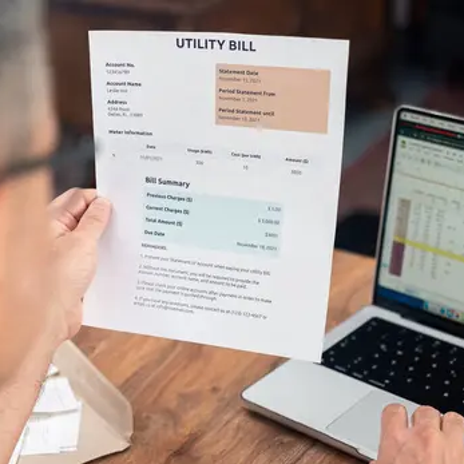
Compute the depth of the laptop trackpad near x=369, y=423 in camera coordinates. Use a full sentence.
Looking through the camera, the laptop trackpad near x=369, y=423 is about 1.28 metres away.

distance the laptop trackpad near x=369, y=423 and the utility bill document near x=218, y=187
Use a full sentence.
distance from the laptop trackpad near x=369, y=423 to the utility bill document near x=218, y=187 is roughly 0.24 metres

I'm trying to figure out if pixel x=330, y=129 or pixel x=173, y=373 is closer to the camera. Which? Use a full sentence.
Of pixel x=330, y=129 and pixel x=173, y=373, the lower depth value goes to pixel x=330, y=129.

